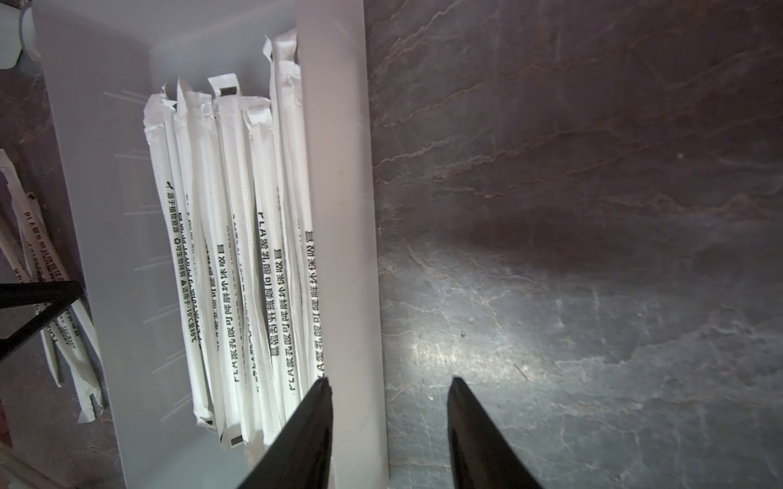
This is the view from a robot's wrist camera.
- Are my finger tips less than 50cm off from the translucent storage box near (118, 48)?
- Yes.
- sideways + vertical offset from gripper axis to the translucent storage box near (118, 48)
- 18.0cm to the left; 11.3cm up.
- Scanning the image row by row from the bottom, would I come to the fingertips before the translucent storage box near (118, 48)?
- Yes.
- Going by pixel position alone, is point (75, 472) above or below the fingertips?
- Below.
